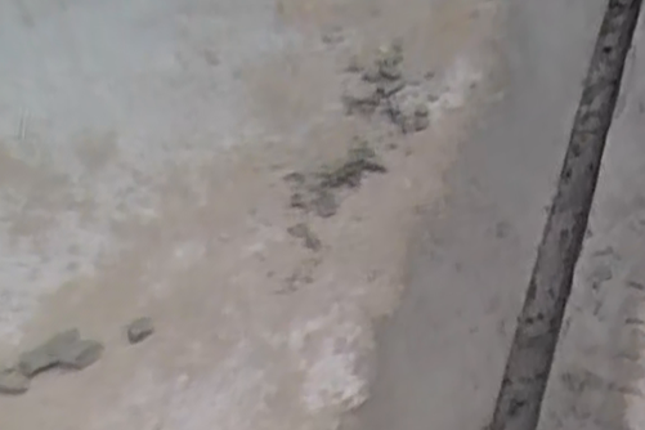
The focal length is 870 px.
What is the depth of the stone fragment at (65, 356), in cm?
52.5
